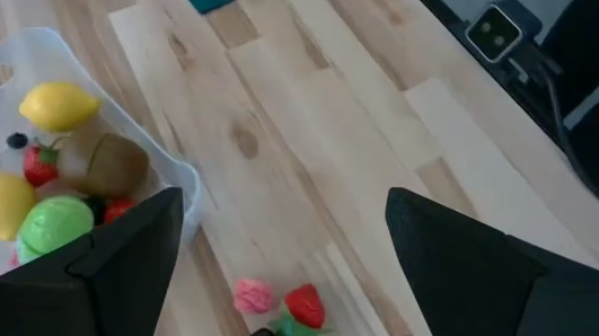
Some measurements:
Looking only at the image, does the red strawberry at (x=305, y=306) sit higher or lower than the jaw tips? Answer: In the image, the red strawberry at (x=305, y=306) appears lower than the jaw tips.
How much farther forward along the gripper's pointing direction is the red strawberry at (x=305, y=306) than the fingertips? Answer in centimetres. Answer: Approximately 9.1 cm.
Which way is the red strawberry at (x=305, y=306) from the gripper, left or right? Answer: Right, that's it.
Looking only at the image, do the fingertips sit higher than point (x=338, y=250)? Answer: Yes.
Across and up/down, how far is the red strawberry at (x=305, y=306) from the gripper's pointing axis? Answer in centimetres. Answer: Move 1.9 cm right and 12.6 cm down.
